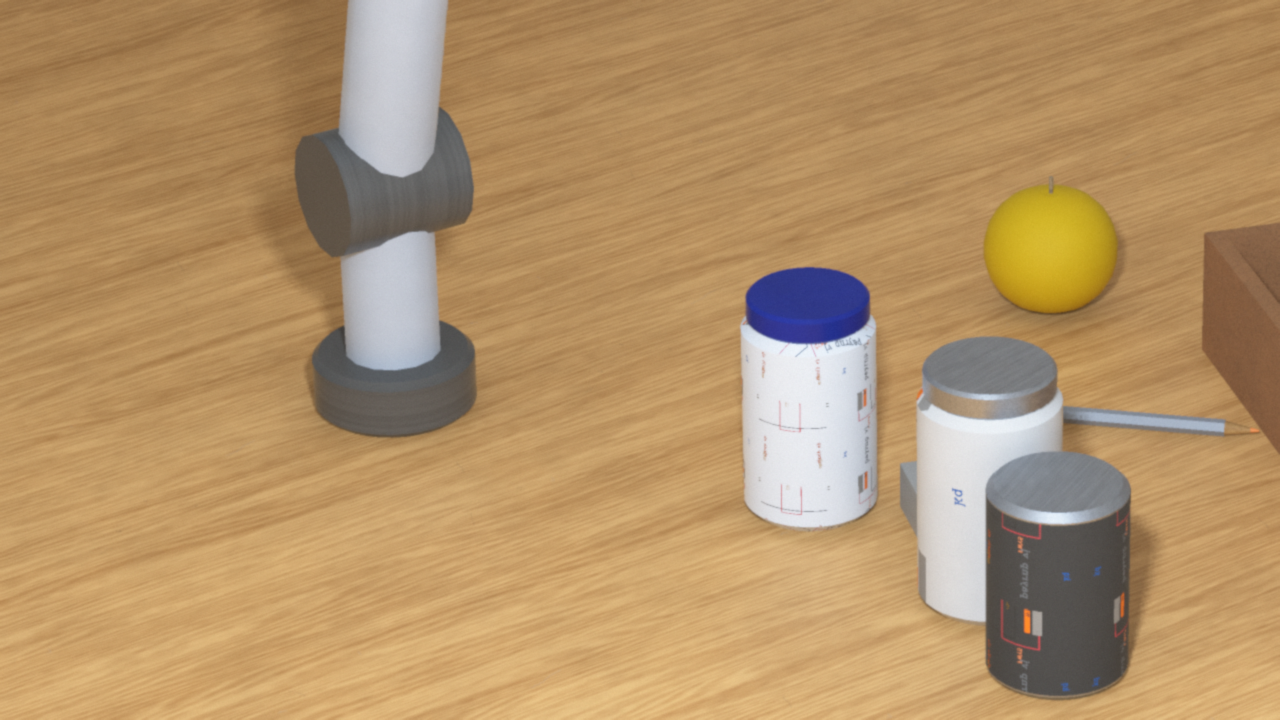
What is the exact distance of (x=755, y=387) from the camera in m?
2.919

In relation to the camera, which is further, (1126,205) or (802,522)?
(1126,205)

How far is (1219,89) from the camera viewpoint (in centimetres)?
344.9

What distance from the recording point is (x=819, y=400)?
290.6 centimetres

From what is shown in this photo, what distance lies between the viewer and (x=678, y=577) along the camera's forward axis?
2.909 meters

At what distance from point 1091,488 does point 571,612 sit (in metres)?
0.301

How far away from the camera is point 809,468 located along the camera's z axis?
292.5cm

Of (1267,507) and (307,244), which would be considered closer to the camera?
(1267,507)

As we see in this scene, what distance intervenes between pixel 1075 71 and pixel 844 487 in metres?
0.624

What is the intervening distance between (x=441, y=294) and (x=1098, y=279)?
1.284 ft

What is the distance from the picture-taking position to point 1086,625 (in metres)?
2.761

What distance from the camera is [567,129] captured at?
11.229ft

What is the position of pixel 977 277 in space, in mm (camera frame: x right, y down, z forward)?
(201, -49, 3220)

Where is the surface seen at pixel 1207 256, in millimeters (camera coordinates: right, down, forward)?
(324, -59, 3095)

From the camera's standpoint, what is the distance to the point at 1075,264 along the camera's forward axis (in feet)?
10.281

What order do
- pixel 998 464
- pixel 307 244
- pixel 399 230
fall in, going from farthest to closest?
1. pixel 307 244
2. pixel 399 230
3. pixel 998 464

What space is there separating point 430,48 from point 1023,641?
47.7 cm
